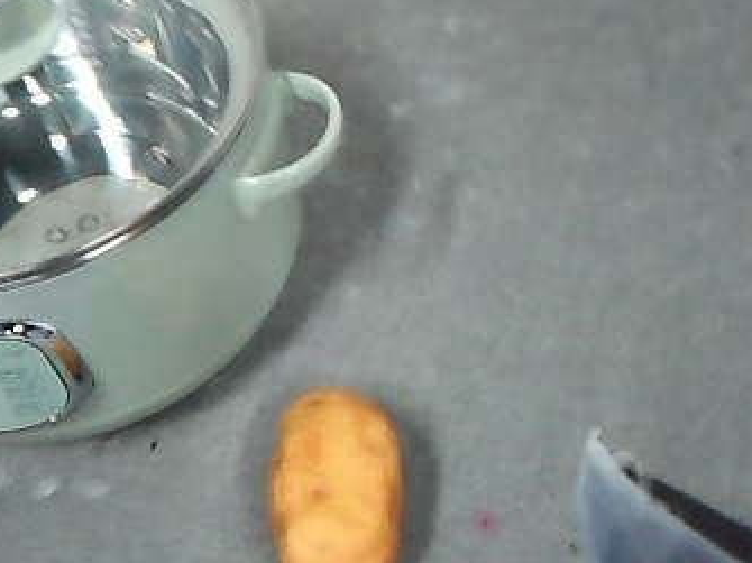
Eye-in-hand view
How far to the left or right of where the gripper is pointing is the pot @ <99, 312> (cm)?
6.1 centimetres left.
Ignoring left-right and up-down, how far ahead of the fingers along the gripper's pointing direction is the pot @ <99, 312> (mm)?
Approximately 257 millimetres.
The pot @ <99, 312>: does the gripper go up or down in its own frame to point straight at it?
Down.
